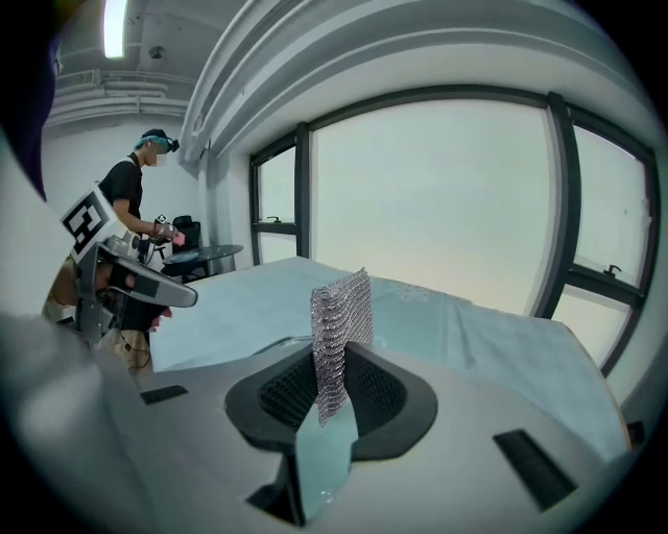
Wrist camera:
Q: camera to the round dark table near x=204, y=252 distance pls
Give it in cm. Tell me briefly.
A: 126.4 cm, roughly.
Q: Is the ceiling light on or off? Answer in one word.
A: On
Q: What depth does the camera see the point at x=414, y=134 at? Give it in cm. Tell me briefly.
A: 67.5 cm.
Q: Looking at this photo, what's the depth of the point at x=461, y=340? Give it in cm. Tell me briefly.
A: It's 28.2 cm away.
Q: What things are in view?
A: Windows, a covered table, silvery mesh, a gripper, a person, a chair, a round table.
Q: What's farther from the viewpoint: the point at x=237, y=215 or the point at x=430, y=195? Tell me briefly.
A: That would be the point at x=237, y=215.
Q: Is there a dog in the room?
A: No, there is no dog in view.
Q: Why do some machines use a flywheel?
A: A flywheel stores rotational energy and helps keep a machine's speed steady.
